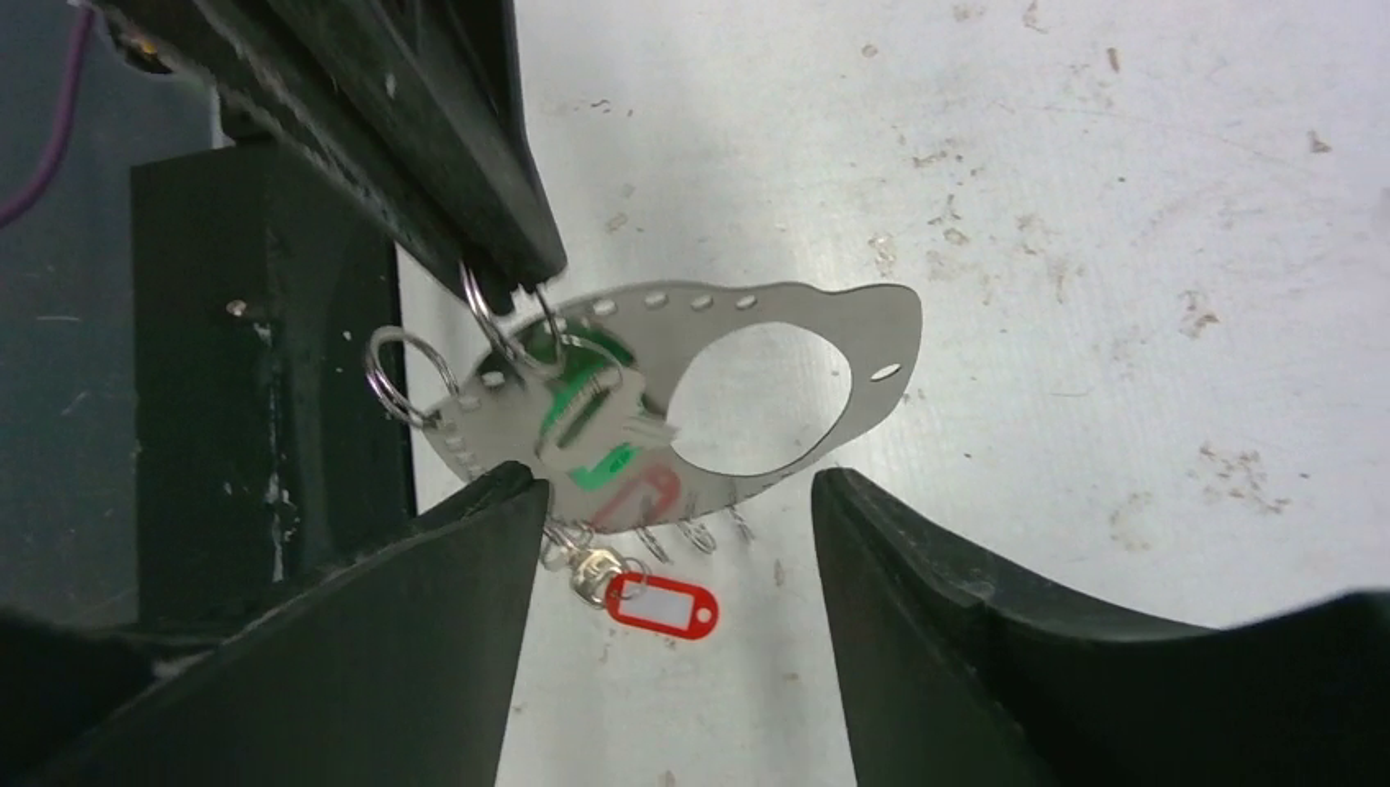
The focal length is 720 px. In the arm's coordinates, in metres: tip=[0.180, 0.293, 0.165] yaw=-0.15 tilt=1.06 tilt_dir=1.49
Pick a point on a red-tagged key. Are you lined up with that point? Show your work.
Red-tagged key: pixel (667, 607)
Where the gripper would land if it went straight down: (722, 503)
Gap right in the picture ~ -0.024 m
Gap up in the picture ~ -0.044 m
Picture right, in the arm's axes = (cos(yaw), sin(yaw)) = (cos(-0.15), sin(-0.15)) = (0.989, -0.149)
Picture up, in the arm's axes = (-sin(yaw), cos(yaw)) = (0.149, 0.989)
Move = gap right * picture right + gap up * picture up = -0.024 * (0.989, -0.149) + (-0.044) * (0.149, 0.989) = (-0.030, -0.040) m
Goal = tip + move = (0.180, 0.293) + (-0.030, -0.040) = (0.150, 0.253) m
Length of the move = sqrt((-0.030)**2 + (-0.040)**2) = 0.050 m
Lined up (within 0.02 m)? 0.050 >= 0.02, so no
